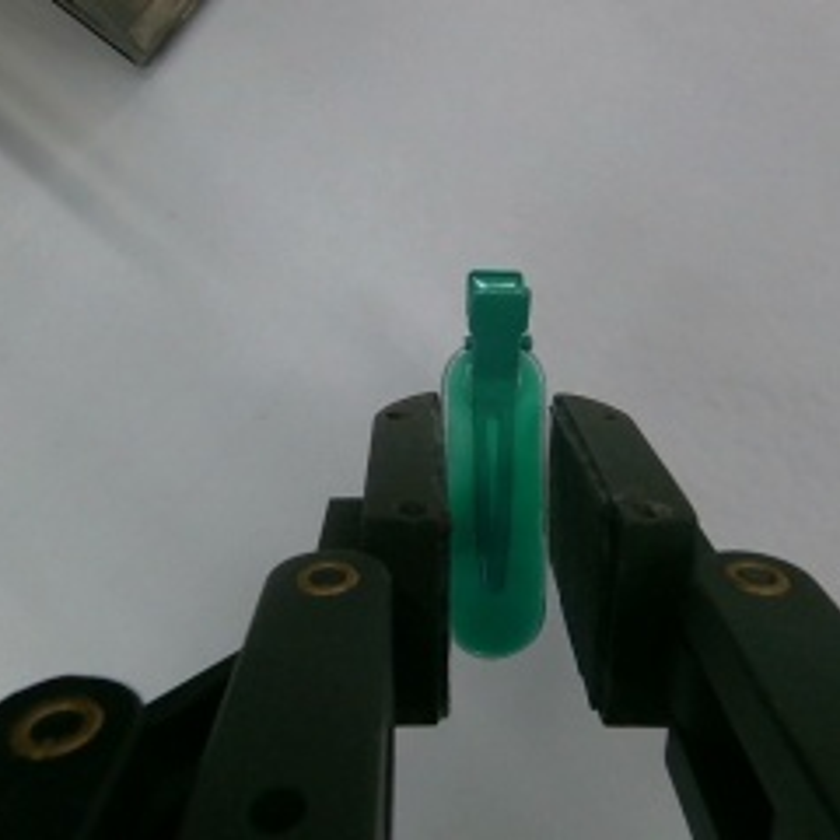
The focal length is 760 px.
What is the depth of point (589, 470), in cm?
8.5
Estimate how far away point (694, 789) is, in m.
0.070
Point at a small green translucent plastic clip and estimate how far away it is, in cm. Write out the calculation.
Location: (491, 379)
Endpoints: (495, 274), (495, 656)
Span in the image = 656 - 274 = 382 px
Physical span: about 4.9 cm
Depth = focal length * physical span / span in the image = 760 * 4.9 / 382 = 9.7 cm
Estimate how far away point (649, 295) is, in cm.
14.9
